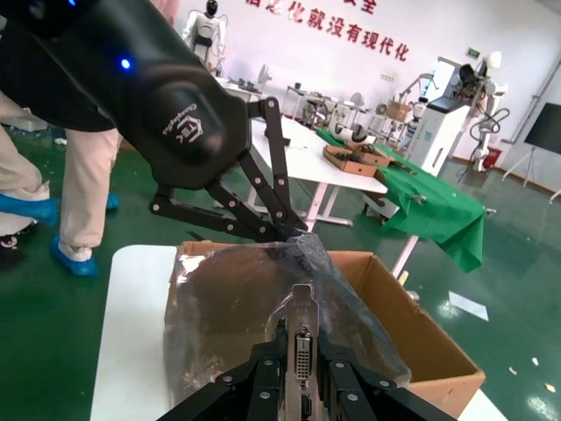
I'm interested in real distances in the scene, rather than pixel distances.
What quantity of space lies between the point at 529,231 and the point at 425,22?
405.6 centimetres

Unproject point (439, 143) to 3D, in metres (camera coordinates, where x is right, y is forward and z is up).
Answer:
(1.336, 2.904, 0.590)

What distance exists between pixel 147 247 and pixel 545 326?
2.729m

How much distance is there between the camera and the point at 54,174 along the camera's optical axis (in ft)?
7.581

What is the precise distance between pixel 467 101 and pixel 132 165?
2.845 meters

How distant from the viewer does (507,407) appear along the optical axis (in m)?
1.549

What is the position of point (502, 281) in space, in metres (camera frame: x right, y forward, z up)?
(1.818, 2.806, -0.563)

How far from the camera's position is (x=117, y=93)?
20.8 cm

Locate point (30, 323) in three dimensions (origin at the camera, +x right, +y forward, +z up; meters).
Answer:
(-0.930, 1.252, -0.407)

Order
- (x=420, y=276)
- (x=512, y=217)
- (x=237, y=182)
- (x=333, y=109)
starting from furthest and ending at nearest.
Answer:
(x=333, y=109) > (x=512, y=217) > (x=237, y=182) > (x=420, y=276)

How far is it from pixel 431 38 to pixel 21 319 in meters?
7.145

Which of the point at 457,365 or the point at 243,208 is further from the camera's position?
the point at 457,365

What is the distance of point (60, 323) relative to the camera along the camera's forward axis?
1.290m

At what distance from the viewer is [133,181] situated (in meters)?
2.568

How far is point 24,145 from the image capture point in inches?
101.93

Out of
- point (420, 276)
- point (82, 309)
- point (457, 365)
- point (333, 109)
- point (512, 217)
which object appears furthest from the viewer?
point (333, 109)

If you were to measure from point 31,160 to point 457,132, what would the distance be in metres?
3.311

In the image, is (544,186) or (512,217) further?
(544,186)

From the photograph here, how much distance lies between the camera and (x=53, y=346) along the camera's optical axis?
3.921 ft

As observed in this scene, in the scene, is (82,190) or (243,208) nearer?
(243,208)

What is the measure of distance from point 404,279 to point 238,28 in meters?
4.782

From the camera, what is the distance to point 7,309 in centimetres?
127.8

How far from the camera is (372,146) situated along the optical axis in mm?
2104
